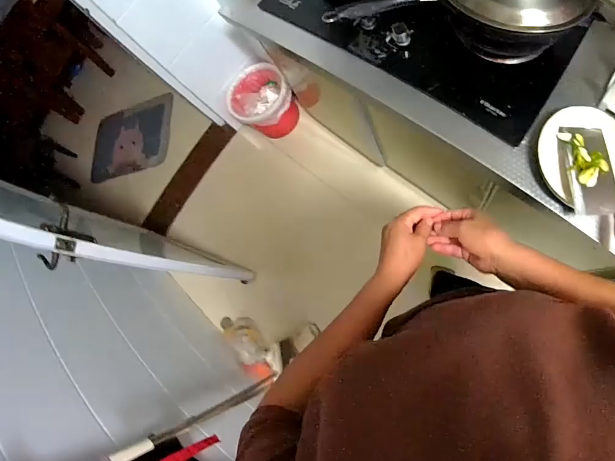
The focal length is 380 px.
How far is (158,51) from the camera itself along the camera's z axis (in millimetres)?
1233

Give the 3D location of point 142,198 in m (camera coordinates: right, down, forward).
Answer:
(-0.912, -0.149, 1.927)

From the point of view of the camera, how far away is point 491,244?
0.421 meters

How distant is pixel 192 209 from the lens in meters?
1.875

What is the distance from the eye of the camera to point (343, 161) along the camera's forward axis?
156.5cm

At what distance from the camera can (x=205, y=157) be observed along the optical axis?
1867 mm

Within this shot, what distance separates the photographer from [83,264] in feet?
4.444

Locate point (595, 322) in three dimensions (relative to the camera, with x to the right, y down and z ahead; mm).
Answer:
(210, 78, 218)

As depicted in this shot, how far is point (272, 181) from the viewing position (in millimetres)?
1759

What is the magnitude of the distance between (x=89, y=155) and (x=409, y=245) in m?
2.570

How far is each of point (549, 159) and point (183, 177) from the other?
67.57 inches

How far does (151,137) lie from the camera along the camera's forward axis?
6.684ft

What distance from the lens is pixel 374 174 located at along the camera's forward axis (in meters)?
1.505

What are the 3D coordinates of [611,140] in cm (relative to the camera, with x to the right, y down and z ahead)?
(54.5, -15.3, 50.8)

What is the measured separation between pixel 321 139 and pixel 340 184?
0.214 m

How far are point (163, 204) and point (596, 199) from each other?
6.244 feet
